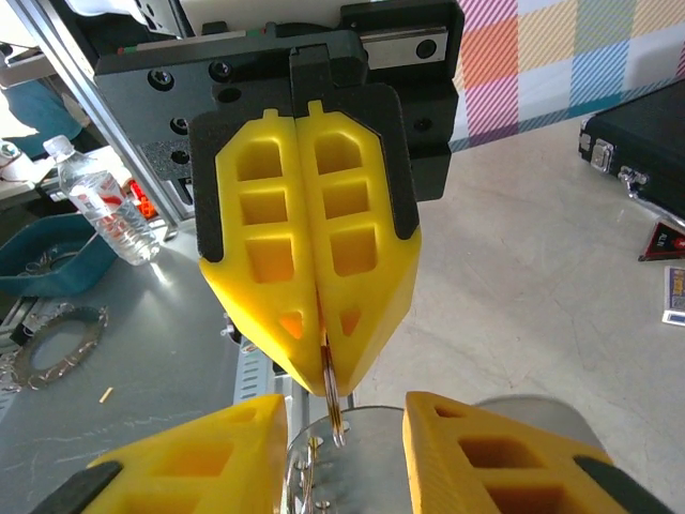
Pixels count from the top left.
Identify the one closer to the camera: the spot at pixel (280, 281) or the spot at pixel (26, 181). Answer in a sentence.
Measured from the camera, the closer of the spot at pixel (280, 281) and the spot at pixel (26, 181) is the spot at pixel (280, 281).

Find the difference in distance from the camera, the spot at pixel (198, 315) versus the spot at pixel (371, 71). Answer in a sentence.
The difference in camera distance, the spot at pixel (198, 315) minus the spot at pixel (371, 71), is 461 millimetres.

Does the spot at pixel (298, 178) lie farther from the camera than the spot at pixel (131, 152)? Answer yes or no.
No

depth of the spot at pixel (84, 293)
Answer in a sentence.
Measured from the camera, the spot at pixel (84, 293) is 706 millimetres away.

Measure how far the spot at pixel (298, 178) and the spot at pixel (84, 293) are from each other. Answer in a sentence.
The spot at pixel (298, 178) and the spot at pixel (84, 293) sit about 745 millimetres from each other.

